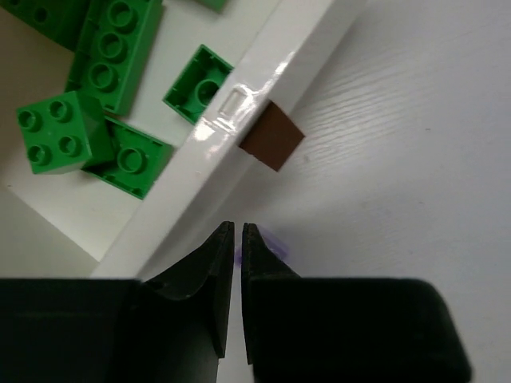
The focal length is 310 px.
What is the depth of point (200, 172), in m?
0.101
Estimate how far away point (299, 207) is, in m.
0.243
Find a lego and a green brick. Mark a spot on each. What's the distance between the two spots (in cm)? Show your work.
Lego: pixel (62, 127), depth ≈ 14.1 cm
Green brick: pixel (120, 28), depth ≈ 15.5 cm
Offset in the image plane ≈ 5.6 cm
Depth offset = 15.5 − 14.1 = 1.4 cm
Total distance = √(offset in the image plane² + depth offset²) = √(5.6² + 1.4²) = 5.8 cm
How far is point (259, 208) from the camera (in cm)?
24.8
